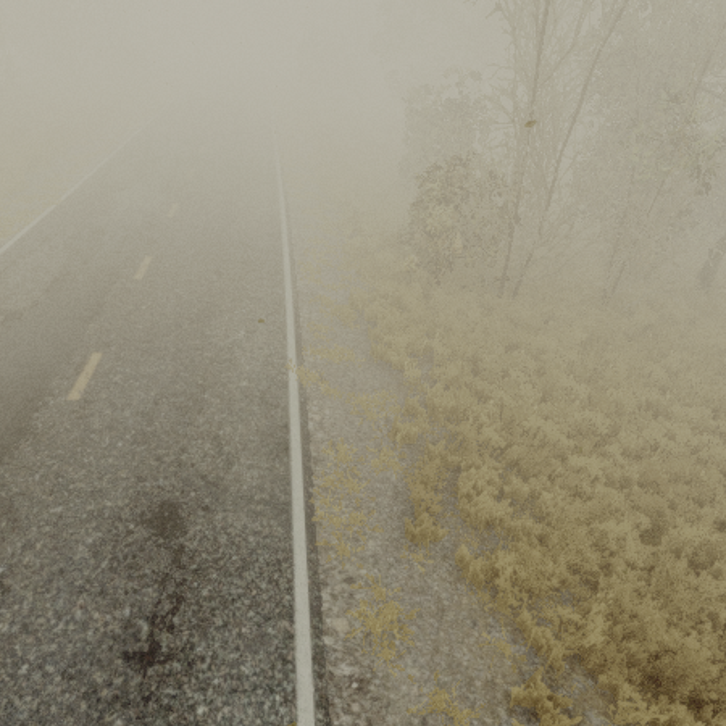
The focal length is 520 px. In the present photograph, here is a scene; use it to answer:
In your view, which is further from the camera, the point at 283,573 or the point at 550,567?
the point at 550,567

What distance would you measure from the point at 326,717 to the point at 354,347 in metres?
7.79

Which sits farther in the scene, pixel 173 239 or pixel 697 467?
pixel 173 239

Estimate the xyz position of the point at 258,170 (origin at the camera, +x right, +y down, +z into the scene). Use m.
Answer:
(-4.74, -8.50, 23.82)

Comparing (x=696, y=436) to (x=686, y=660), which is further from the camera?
(x=696, y=436)

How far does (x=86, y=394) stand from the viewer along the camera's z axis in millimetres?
8253

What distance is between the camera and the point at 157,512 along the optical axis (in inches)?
254

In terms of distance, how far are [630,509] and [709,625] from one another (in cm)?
195

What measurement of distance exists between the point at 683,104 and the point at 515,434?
9254 mm

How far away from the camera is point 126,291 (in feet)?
38.3

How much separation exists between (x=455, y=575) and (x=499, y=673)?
4.31 feet

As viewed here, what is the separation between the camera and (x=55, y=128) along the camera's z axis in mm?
24385

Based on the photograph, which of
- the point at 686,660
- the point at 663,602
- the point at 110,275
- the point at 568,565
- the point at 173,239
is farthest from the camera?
the point at 173,239

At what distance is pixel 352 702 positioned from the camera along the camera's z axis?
504 cm

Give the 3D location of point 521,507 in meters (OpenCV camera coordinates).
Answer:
(2.48, 2.30, 8.11)

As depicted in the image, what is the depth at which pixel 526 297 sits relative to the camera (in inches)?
604

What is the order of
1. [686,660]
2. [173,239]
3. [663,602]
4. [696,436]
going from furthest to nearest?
[173,239]
[696,436]
[663,602]
[686,660]

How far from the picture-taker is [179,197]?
18.4 meters

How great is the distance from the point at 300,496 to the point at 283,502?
0.98 feet

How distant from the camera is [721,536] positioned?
7884 millimetres

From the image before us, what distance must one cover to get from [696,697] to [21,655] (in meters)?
7.38

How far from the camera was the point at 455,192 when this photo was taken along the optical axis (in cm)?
1435
